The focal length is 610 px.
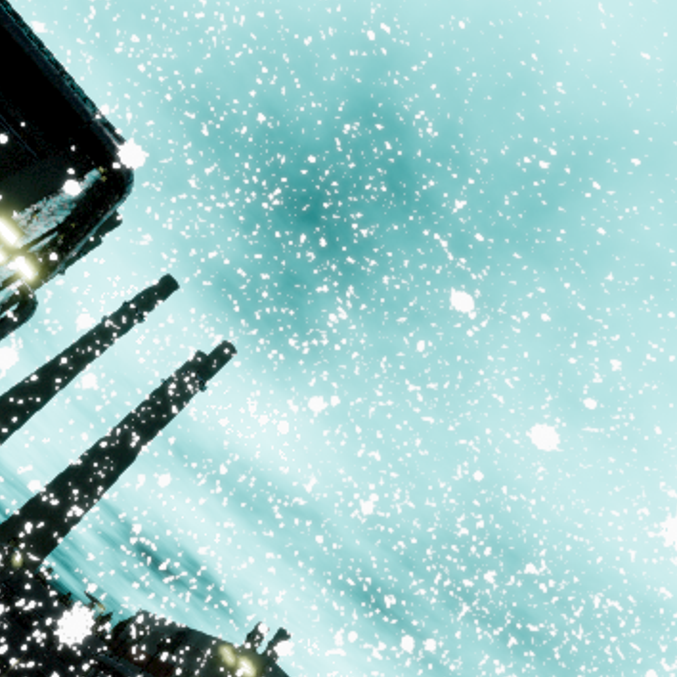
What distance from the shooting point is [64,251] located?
982 inches

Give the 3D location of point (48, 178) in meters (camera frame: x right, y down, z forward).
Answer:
(-8.58, -5.08, 18.88)

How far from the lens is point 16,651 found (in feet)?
269

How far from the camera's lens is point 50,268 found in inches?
1064

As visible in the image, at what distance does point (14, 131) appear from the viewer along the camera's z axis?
18727mm

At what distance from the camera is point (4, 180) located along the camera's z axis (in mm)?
18227

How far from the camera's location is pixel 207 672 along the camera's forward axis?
45.1 meters

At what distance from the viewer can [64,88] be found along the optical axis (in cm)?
1835

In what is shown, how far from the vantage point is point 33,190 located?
1862 cm

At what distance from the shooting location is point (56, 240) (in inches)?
970
